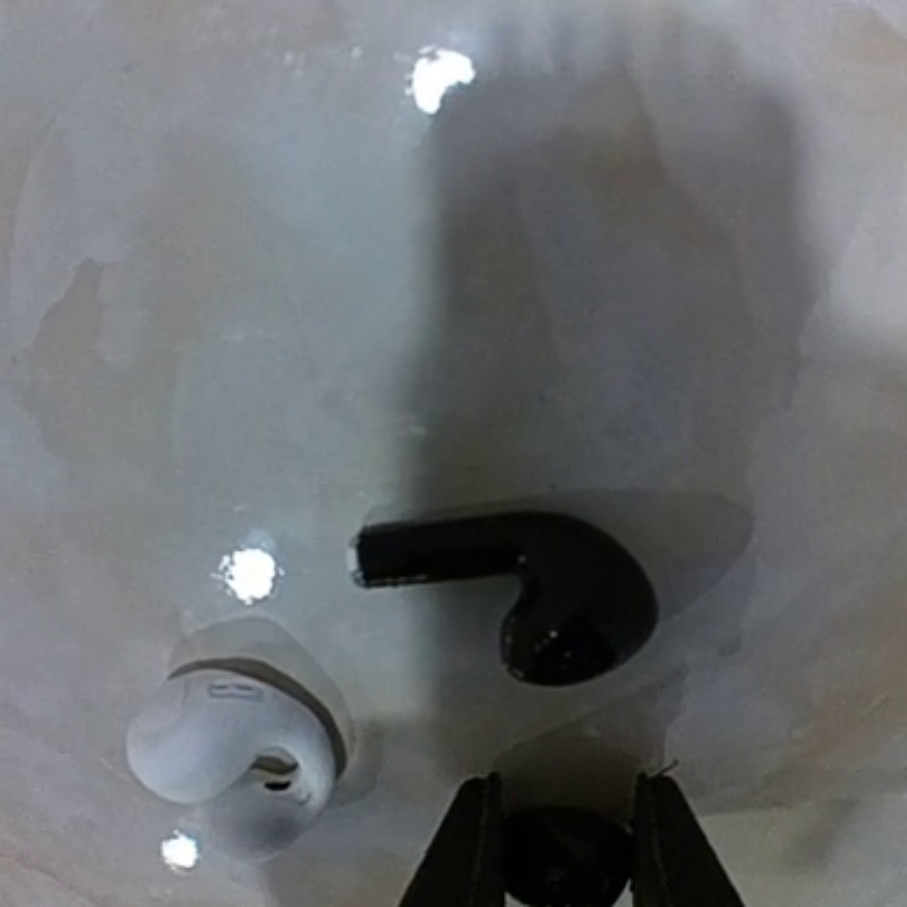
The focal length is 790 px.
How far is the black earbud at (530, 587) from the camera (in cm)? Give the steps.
True size: about 2.6 cm
Edges: (419, 521), (637, 651)
Size in the image = sqrt((637 - 419)^2 + (651 - 521)^2) = 254 px
Depth = focal length * true size / size in the image = 790 * 2.6 / 254 = 8.1 cm
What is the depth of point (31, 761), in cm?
9.3
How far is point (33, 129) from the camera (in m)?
0.069
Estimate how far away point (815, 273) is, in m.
0.078
